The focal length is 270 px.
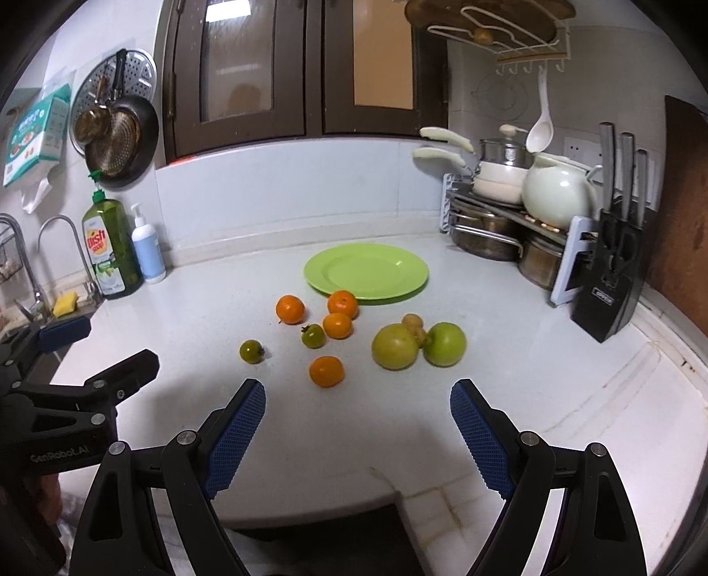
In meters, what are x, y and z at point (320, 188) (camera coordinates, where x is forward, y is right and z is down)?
(0.587, -0.088, -0.269)

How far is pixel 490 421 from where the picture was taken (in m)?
0.081

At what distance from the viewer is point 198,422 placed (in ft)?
0.747

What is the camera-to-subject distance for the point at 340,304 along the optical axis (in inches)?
14.14

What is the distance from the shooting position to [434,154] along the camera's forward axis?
0.552 m

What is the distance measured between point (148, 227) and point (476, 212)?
709 millimetres

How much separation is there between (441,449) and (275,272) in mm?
428

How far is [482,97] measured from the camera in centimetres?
49.8

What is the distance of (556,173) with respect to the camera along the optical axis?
32.5cm

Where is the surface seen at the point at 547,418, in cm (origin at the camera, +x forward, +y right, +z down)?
(22.2, 20.2, 12.1)

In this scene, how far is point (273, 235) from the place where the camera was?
601mm

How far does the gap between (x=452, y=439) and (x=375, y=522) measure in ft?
0.336

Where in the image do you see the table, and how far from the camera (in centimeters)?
[553, 363], 28.9 centimeters

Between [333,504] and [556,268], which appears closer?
[333,504]

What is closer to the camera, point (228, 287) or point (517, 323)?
point (517, 323)

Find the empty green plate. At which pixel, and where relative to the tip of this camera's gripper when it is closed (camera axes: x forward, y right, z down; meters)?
(366,271), offset (0.365, 0.014, -0.096)

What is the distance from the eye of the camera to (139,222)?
1.392 feet

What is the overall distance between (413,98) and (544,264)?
549 mm

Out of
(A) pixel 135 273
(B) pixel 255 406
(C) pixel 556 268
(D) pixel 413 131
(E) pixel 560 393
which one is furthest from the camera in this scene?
(D) pixel 413 131
